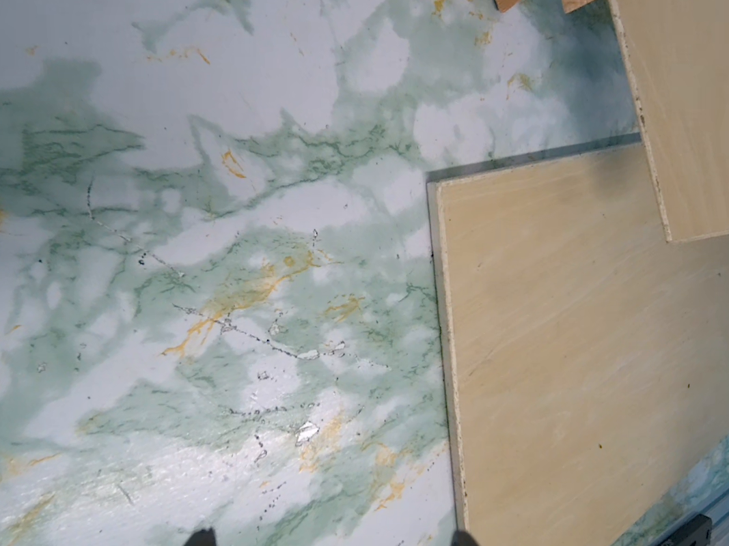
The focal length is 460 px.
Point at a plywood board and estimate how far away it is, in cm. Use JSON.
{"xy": [598, 323], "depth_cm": 33.6}
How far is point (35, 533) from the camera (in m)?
0.17
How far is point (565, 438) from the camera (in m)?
0.33
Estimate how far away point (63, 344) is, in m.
0.16
